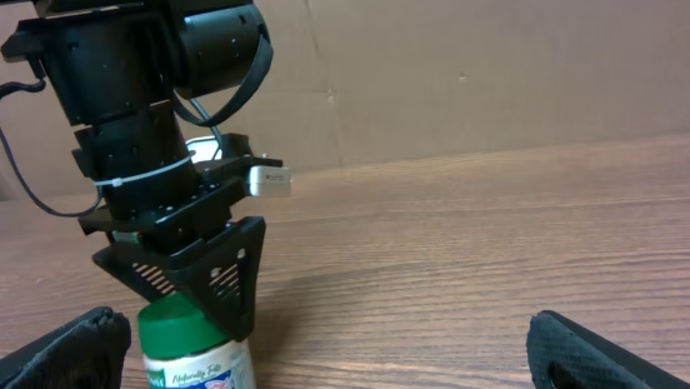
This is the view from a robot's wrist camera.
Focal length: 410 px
Q1. Which sits further from the lens, the spot at pixel (669, 384) or the spot at pixel (201, 134)?
A1. The spot at pixel (201, 134), by depth.

Q2. Need the closer of the spot at pixel (254, 141) and the spot at pixel (276, 230) to the camera.
A2. The nearer one is the spot at pixel (276, 230).

Q3. what depth is the spot at pixel (15, 239) at
Report lengths in centimetres.
A3. That's 65.4 centimeters.

Q4. Estimate how far from the lens the spot at pixel (225, 166) is. Report lengths in centimetres.
A4. 28.1 centimeters.

Q5. From where this photo was taken, how far away is the spot at pixel (106, 214)? Report lengths in centimetres.
A5. I'd estimate 24.8 centimeters.

Q6. Report the point-to-point distance between the spot at pixel (201, 134) and the spot at pixel (15, 239). Report lengths in centimetres.
A6. approx 34.9 centimeters

